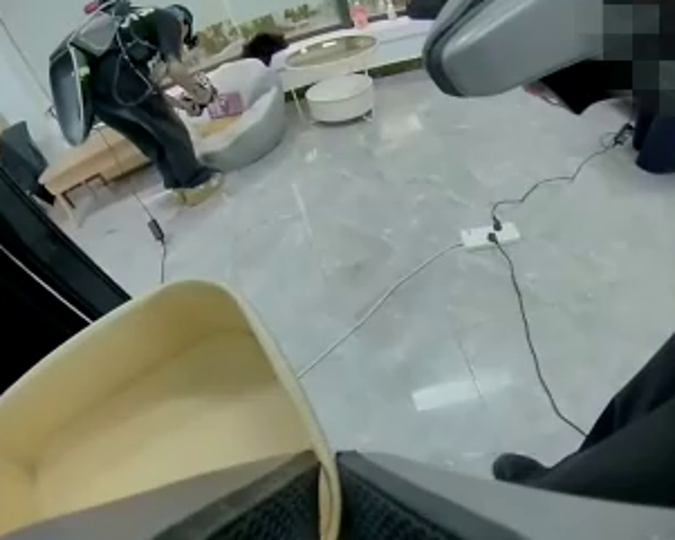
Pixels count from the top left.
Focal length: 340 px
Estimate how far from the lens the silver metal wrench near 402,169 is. No silver metal wrench visible.
Report the depth value at the container near 122,424. Approx. 13 cm.
